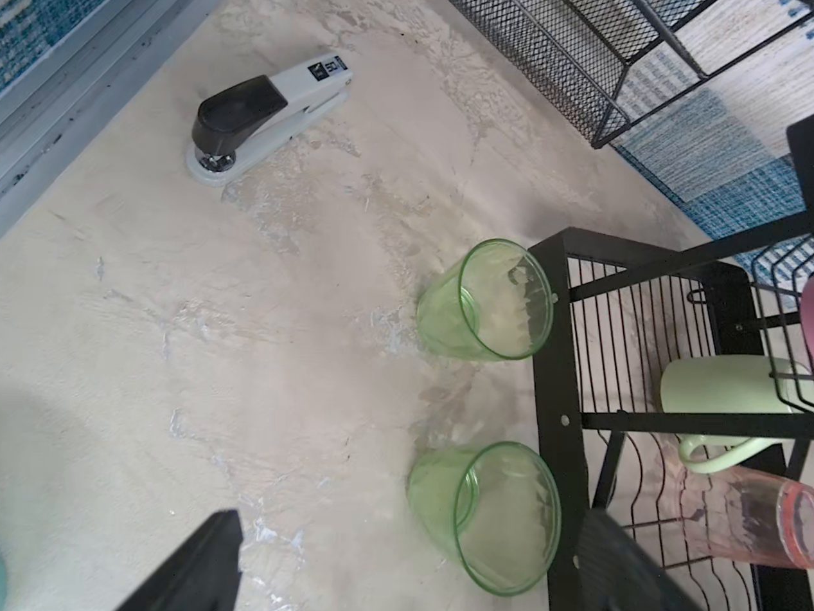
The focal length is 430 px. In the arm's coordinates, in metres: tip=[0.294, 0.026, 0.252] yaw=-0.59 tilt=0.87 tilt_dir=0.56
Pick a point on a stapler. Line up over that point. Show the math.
Stapler: pixel (263, 116)
Spot straight below the gripper: (264, 469)
Error right in the image ≈ -0.028 m
Error up in the image ≈ 0.218 m
Image right, in the arm's axes = (cos(yaw), sin(yaw)) = (cos(-0.59), sin(-0.59)) = (0.831, -0.556)
Image up, in the arm's axes = (-sin(yaw), cos(yaw)) = (0.556, 0.831)
Move = error right × image right + error up × image up = -0.028 × (0.831, -0.556) + 0.218 × (0.556, 0.831) = (0.098, 0.197) m
Goal = tip + move = (0.294, 0.026) + (0.098, 0.197) = (0.392, 0.223) m
Distance to move = √(0.098² + 0.197²) = 0.220 m
Lined up before moving (within 0.02 m)? 0.220 ≥ 0.02, so no
